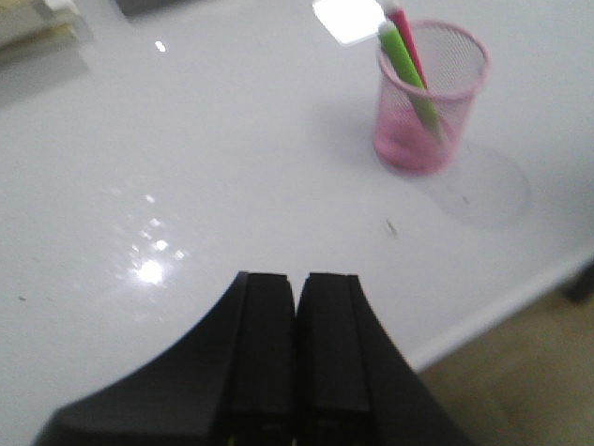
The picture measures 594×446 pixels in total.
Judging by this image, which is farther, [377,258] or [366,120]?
[366,120]

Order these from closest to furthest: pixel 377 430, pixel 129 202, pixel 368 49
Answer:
pixel 377 430, pixel 129 202, pixel 368 49

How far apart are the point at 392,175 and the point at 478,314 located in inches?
5.70

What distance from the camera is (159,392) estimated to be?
70 millimetres

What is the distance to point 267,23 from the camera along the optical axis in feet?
1.81

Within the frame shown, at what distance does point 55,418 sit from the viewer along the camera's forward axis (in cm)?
6.3

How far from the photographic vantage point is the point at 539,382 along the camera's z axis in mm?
1140

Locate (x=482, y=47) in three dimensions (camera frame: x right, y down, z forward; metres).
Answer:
(0.152, -0.143, 0.372)

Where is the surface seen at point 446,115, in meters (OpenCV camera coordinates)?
(0.119, -0.086, 0.365)

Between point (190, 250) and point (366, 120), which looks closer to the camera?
point (190, 250)

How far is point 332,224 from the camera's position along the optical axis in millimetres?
411

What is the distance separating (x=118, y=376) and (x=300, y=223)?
7.37 inches

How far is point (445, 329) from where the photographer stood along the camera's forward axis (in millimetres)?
359

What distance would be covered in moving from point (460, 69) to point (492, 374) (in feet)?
3.18

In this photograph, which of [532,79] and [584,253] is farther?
[532,79]

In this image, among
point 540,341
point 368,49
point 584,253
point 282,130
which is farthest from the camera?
point 540,341

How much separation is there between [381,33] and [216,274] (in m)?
0.24

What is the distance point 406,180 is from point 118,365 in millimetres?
289

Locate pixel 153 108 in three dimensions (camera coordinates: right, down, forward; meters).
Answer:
(-0.154, -0.123, 0.492)

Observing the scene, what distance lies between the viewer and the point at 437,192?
0.42 metres

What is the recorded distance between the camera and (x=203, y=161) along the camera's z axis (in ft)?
1.49

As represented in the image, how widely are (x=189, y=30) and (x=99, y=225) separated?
274mm

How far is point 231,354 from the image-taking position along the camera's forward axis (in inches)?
3.20
